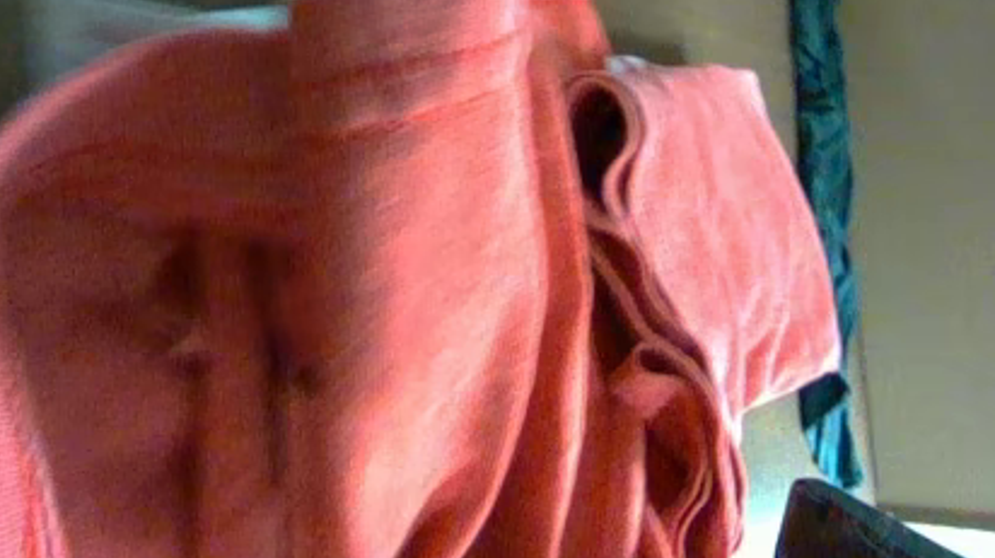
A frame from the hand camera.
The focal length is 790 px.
Q: I need to point straight at the fabric at (368, 293). How much left/right, how much up/down? No need to be exact. Answer in a sentence.
A: I'd say 4 millimeters to the left and 27 millimeters up.
Q: Along the approach direction, how far must the gripper still advance to reach the fabric at (368, 293)? No need to be exact. Tell me briefly.
A: 10 millimeters from the fingertips.
